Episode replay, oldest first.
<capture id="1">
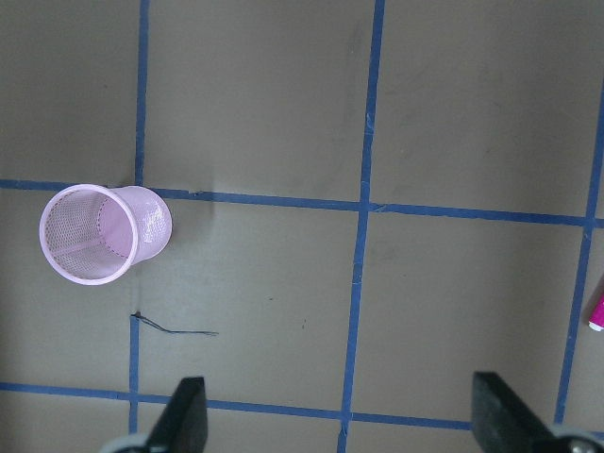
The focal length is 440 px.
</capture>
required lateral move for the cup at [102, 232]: left
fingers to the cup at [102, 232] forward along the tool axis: 13 inches
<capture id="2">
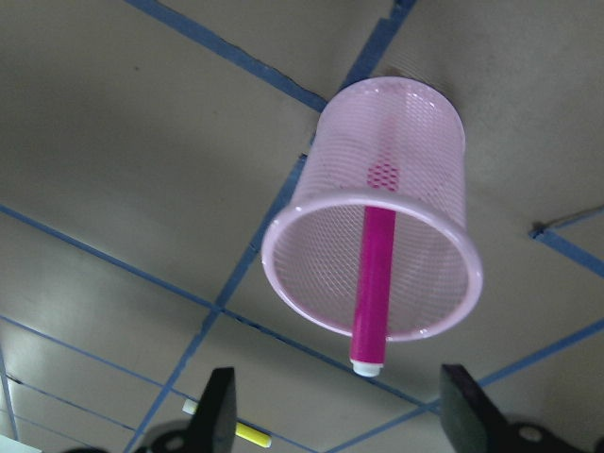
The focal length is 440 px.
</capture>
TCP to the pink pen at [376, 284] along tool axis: 1 inch
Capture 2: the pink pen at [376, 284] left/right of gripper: right
